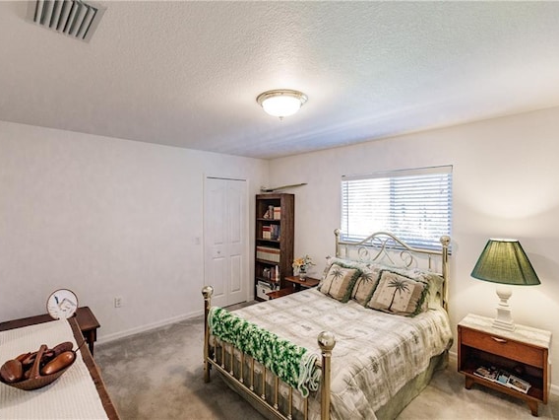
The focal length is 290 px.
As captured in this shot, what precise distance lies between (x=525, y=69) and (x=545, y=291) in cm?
187

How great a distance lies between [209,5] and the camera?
1192 mm

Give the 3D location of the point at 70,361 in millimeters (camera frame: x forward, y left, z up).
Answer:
(1328, 975, -704)

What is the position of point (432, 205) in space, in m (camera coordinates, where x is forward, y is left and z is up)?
(3.23, -1.65, 0.05)

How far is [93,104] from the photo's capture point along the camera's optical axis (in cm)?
234

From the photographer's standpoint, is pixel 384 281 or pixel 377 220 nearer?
pixel 384 281

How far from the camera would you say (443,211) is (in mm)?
3150

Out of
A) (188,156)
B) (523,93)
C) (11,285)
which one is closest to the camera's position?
(523,93)

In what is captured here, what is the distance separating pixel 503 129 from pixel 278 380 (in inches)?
114

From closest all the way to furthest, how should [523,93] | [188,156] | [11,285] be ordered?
[523,93], [11,285], [188,156]

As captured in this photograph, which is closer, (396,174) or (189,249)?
(396,174)

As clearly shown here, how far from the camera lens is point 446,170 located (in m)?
3.11

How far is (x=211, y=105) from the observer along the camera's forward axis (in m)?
2.38

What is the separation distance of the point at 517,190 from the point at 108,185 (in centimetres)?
424

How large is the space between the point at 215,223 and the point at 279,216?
1023 millimetres

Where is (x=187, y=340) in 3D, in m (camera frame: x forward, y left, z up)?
(3.44, 1.10, -1.55)

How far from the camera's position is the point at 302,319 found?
267 centimetres

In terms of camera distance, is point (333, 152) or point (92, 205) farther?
point (333, 152)

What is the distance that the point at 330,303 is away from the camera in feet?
10.3

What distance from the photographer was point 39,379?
1.22 m

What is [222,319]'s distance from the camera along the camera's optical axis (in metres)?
2.45

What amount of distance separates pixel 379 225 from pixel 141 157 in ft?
10.3

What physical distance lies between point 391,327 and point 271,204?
3.01m
